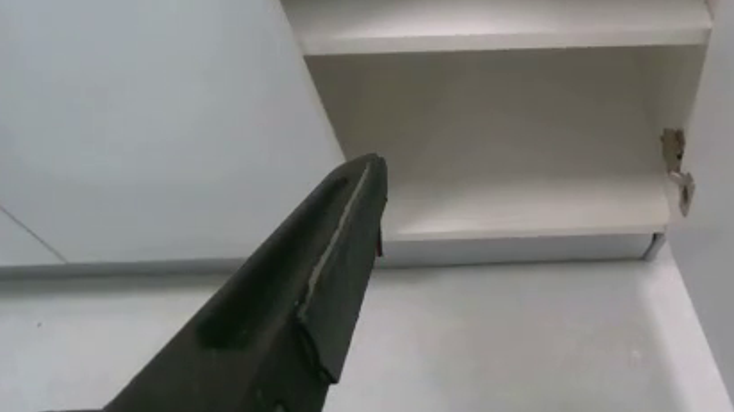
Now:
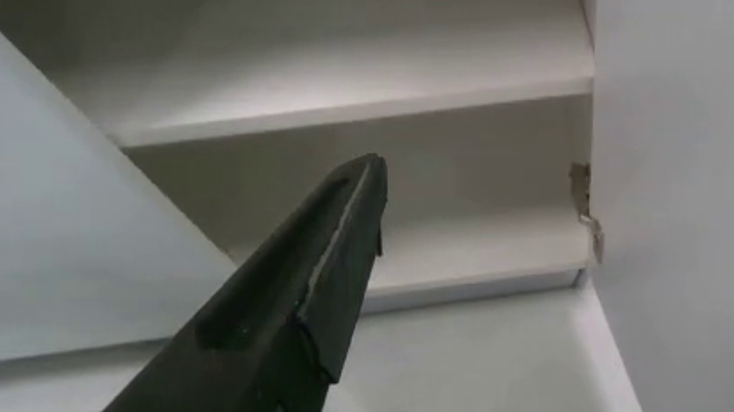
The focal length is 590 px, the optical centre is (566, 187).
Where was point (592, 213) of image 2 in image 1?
[683, 169]
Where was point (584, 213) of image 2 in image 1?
[675, 169]
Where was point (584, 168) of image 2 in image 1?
[676, 133]
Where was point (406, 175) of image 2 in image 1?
[503, 136]
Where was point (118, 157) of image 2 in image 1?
[300, 64]
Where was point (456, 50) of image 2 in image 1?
[590, 0]
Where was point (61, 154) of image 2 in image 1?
[259, 52]
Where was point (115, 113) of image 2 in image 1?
[301, 25]
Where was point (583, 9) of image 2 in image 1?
out of view
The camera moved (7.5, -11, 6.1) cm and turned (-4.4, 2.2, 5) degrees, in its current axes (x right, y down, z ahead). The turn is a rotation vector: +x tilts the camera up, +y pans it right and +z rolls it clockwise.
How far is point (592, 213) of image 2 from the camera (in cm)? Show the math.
Same point in image 1: (683, 169)
Lens distortion: small
Without the rotation = (683, 169) rotated by (4.4, -2.2, -5) degrees = (656, 115)
Disparity in y = 115 - 213 = -98 px
Pixels from centre = 115 - 187 = -72 px
Depth = (focal length * move down - pixels from centre * move ahead) / disparity = (590 * (-11) - (-72) * 6.1) / (-98) = (-6490 - (-439.2)) / (-98) = -6050.8 / (-98) = 61.7 cm
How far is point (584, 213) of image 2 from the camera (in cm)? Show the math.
Same point in image 1: (675, 169)
Lens distortion: small
Without the rotation = (675, 169) rotated by (4.4, -2.2, -5) degrees = (648, 115)
Disparity in y = 115 - 213 = -98 px
Pixels from centre = 115 - 187 = -72 px
Depth = (focal length * move down - pixels from centre * move ahead) / disparity = (590 * (-11) - (-72) * 6.1) / (-98) = (-6490 - (-439.2)) / (-98) = -6050.8 / (-98) = 61.7 cm
